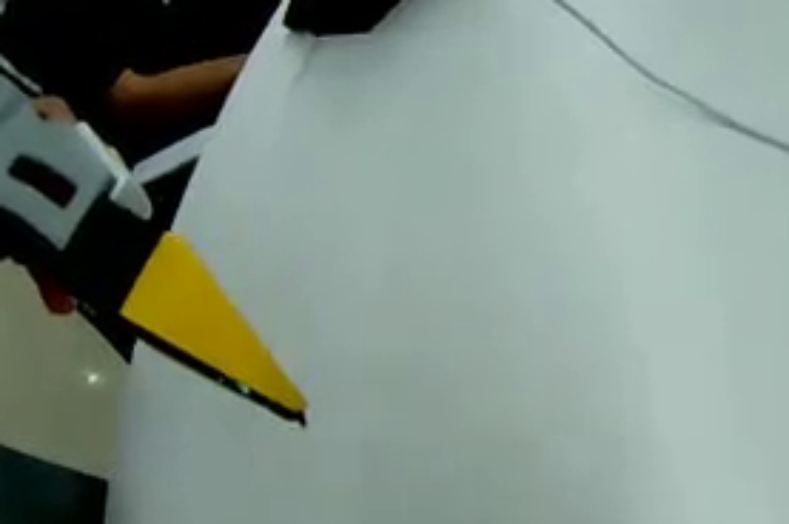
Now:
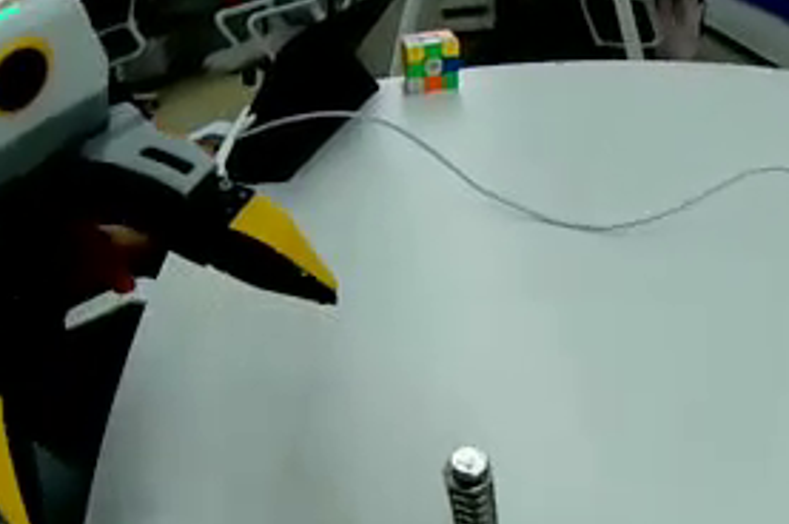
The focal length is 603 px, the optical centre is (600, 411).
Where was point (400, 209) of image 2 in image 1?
[519, 85]
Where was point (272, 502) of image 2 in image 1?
out of view
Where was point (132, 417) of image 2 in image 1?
[151, 403]
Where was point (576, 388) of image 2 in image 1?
[761, 441]
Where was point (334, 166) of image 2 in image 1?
[433, 14]
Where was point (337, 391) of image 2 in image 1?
[414, 401]
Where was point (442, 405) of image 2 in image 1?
[566, 448]
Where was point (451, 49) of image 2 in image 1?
out of view
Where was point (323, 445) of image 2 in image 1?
[392, 494]
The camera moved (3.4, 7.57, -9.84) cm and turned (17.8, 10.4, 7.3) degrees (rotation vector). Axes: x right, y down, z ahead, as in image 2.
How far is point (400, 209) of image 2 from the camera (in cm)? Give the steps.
In image 1: (519, 85)
Lens distortion: too large to triangulate
Depth by eye ≈ 38.6 cm
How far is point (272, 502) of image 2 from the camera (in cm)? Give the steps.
In image 1: out of view, so can't triangulate
Depth by eye ≈ 23.0 cm
